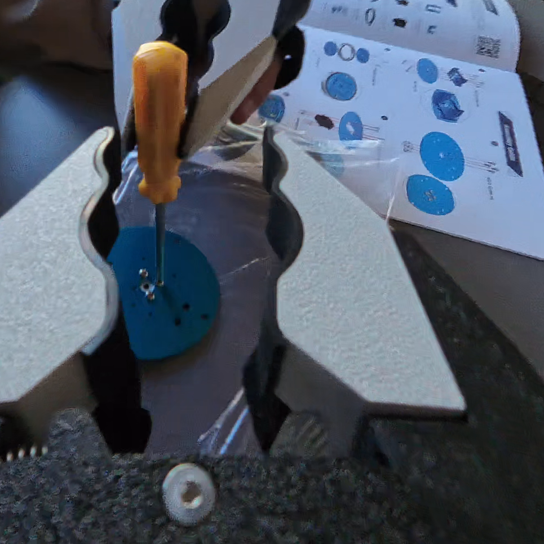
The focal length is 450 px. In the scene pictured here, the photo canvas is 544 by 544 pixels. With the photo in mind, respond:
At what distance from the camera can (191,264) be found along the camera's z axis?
0.261 meters

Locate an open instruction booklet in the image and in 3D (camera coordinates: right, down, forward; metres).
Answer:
[447,108], at (0.141, -0.140, 0.386)

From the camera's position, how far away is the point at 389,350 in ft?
0.252

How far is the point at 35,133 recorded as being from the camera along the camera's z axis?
11.22 inches

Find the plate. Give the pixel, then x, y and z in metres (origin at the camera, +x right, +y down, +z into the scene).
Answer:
(166, 296), at (-0.060, 0.011, 0.248)

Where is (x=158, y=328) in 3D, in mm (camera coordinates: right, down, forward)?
(-62, 26, 238)

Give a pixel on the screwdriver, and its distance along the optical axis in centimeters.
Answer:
(159, 114), 14.0 centimeters

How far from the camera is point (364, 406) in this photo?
2.76 inches

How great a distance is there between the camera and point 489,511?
0.063m

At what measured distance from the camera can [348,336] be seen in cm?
7.7

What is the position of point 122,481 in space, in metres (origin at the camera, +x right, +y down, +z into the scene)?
(-0.017, 0.022, 0.054)

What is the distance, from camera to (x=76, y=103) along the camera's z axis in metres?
0.309

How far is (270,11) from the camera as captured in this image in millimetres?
176
